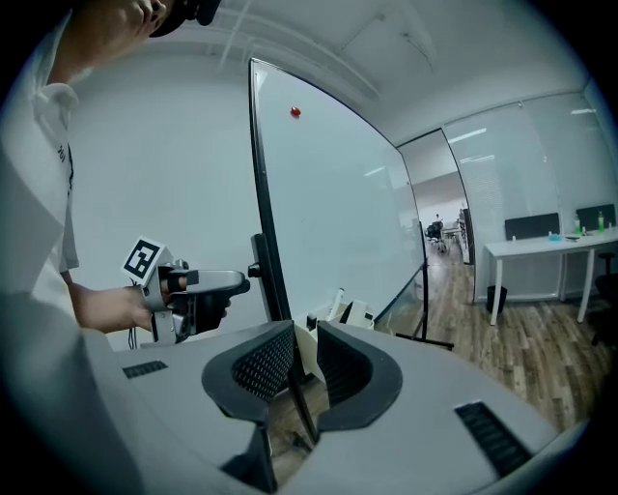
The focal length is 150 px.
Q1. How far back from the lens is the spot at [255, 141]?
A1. 24.3 cm

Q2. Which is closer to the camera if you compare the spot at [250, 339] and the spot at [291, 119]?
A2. the spot at [250, 339]

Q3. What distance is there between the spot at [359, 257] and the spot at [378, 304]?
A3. 19.2 cm

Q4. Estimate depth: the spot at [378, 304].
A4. 45.4 cm

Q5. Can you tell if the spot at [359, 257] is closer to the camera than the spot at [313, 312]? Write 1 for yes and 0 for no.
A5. 0

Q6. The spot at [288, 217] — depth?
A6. 27.6 cm

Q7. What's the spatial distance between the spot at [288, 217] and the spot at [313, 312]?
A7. 20.1 cm

